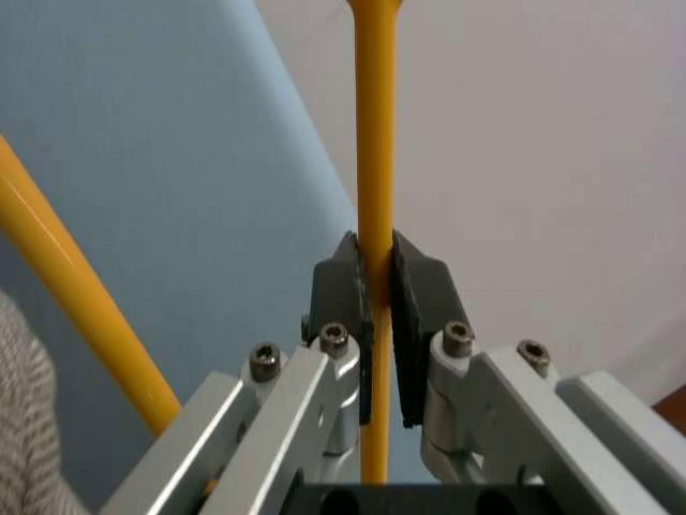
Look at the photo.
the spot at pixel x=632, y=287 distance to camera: 62.5 cm
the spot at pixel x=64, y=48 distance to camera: 44.7 cm
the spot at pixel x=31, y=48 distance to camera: 44.0 cm
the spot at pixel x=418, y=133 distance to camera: 60.6 cm
